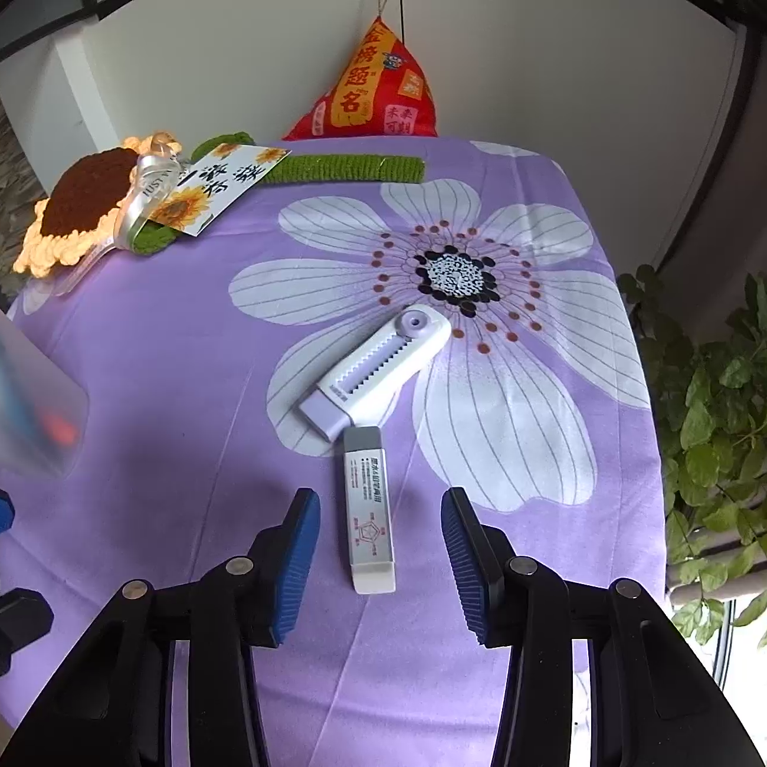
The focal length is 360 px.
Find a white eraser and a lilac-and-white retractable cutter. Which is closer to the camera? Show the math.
White eraser: pixel (369, 507), depth ~ 13.2 cm
Lilac-and-white retractable cutter: pixel (377, 371), depth ~ 15.4 cm
Depths: 13.2 < 15.4
Answer: white eraser
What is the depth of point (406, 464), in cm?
14.9
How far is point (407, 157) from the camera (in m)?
0.236
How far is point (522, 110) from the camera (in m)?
0.379
